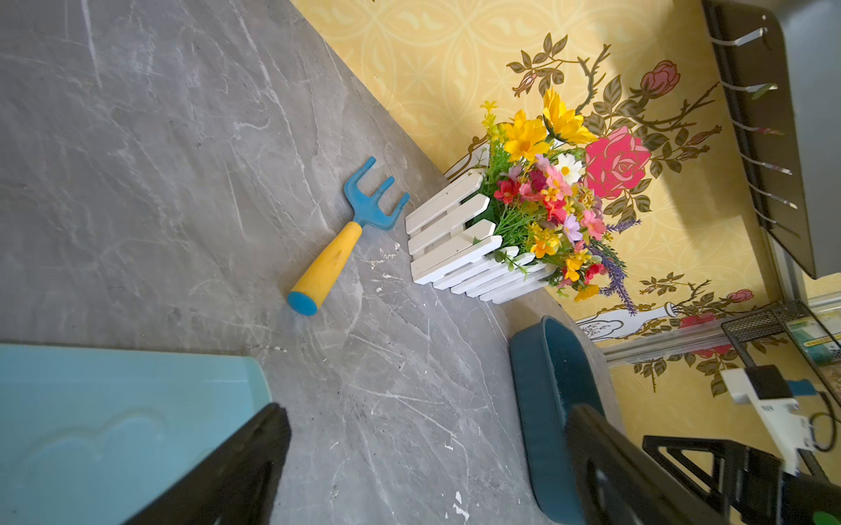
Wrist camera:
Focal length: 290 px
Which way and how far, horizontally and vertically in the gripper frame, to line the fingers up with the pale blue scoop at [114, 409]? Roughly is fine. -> left 15 cm; down 4 cm
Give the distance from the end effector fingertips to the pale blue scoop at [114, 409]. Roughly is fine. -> 16 cm
